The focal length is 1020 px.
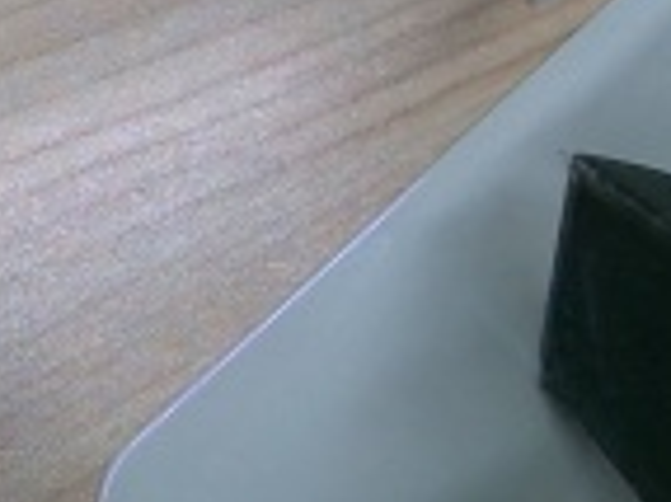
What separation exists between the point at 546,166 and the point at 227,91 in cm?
3.8

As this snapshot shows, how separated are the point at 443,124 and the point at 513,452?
0.126 feet

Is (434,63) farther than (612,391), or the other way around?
(434,63)

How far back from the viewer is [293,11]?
0.420 feet

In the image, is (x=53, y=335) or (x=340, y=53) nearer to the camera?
(x=53, y=335)

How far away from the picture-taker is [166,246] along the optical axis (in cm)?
11.2

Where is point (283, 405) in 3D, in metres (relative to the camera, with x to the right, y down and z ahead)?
(-0.006, 0.016, 0.107)

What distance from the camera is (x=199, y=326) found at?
10.9 centimetres

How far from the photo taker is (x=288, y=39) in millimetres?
126

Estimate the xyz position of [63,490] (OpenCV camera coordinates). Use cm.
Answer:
(-2.7, 2.4, 9.9)

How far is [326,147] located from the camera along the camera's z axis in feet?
0.396

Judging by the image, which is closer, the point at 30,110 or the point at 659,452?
the point at 659,452

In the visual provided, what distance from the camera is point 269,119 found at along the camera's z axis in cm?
12.1

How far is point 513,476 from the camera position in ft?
0.360

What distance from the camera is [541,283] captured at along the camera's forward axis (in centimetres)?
11.9
